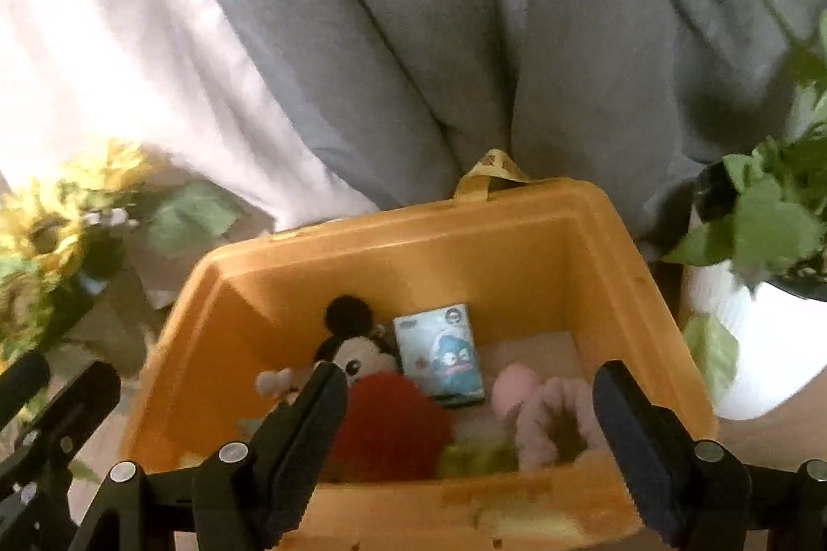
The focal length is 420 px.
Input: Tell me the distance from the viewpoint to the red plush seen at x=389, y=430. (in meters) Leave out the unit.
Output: 0.224
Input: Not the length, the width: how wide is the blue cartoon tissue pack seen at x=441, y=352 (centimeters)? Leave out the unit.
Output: 5.2
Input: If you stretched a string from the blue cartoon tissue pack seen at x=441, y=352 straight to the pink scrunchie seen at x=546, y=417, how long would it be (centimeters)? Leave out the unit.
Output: 8.4
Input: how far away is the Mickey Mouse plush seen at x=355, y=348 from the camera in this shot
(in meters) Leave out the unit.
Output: 0.278
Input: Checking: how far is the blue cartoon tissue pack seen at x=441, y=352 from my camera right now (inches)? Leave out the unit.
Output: 10.8
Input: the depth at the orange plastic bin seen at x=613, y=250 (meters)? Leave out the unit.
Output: 0.213
